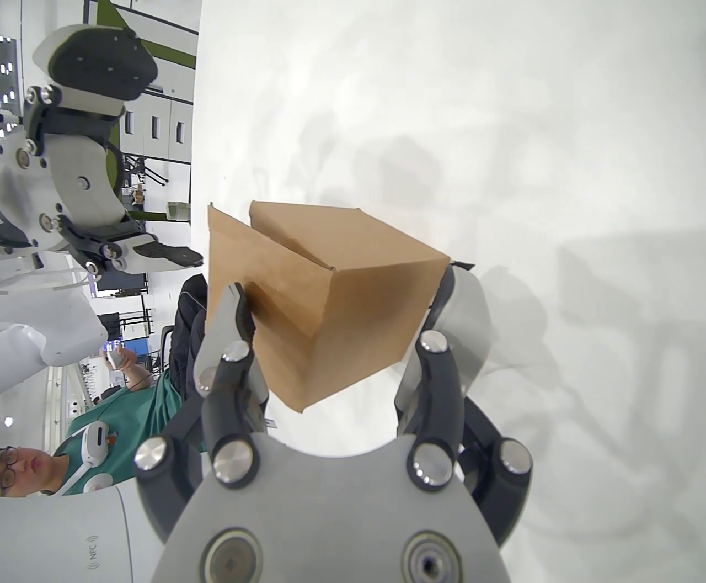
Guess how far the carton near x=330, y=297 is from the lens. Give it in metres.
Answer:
Roughly 0.095 metres from the viewpoint.
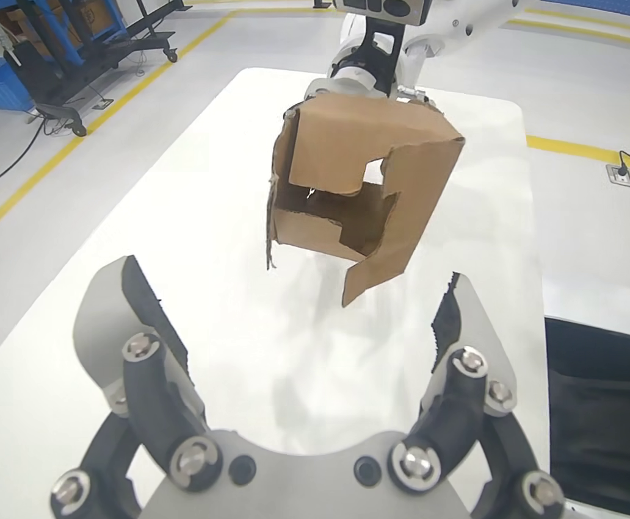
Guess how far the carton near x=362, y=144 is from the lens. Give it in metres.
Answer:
Roughly 0.152 metres from the viewpoint.
